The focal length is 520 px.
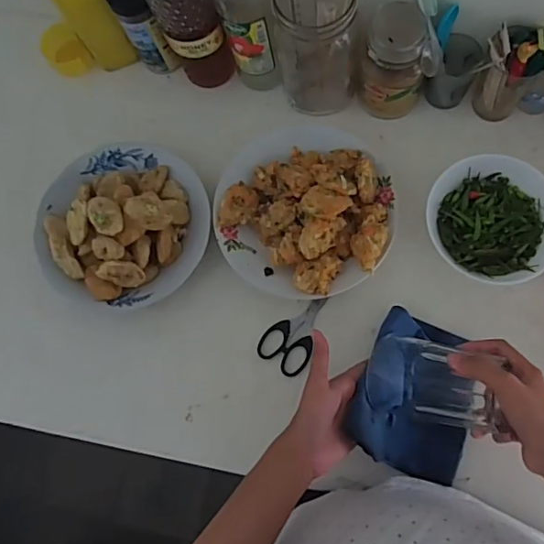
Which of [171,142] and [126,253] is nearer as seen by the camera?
[126,253]

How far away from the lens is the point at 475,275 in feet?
1.757

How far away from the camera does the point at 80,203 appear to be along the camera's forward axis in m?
0.587

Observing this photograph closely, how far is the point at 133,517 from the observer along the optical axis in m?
1.350

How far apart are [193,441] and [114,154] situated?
1.119ft

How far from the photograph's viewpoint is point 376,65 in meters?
0.549

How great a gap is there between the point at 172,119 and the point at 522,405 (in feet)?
1.775

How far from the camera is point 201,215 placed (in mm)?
597

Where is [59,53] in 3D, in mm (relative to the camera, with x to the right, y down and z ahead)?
(-280, -290, 703)

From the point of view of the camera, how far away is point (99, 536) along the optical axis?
1328 millimetres

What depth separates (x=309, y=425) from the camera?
46.5 centimetres

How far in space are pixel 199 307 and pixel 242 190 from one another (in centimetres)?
13.9

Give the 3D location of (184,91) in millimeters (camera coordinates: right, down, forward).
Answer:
(-114, -237, 684)

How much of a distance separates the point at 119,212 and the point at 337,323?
0.268 metres

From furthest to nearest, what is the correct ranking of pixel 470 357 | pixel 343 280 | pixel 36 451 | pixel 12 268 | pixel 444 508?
1. pixel 36 451
2. pixel 12 268
3. pixel 343 280
4. pixel 470 357
5. pixel 444 508

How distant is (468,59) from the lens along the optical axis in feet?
1.928

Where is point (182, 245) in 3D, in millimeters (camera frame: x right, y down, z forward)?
(-101, -31, 607)

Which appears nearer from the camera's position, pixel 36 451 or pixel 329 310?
pixel 329 310

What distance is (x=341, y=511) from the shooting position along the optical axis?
0.440 metres

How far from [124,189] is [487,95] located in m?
0.431

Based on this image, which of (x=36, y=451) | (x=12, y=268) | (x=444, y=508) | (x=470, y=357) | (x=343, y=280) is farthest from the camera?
(x=36, y=451)

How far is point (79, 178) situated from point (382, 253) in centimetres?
36.3

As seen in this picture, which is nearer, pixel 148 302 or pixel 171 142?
pixel 148 302
